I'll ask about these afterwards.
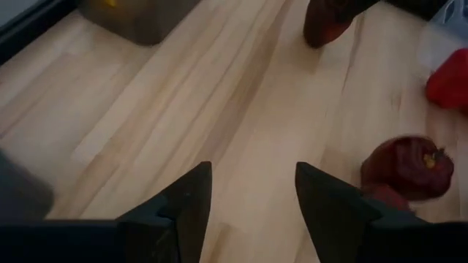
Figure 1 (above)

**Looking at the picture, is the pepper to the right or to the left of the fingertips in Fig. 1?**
right

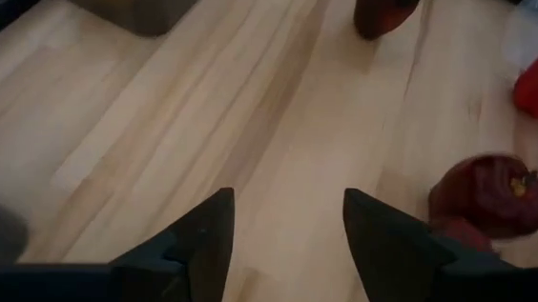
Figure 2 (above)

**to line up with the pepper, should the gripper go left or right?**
right

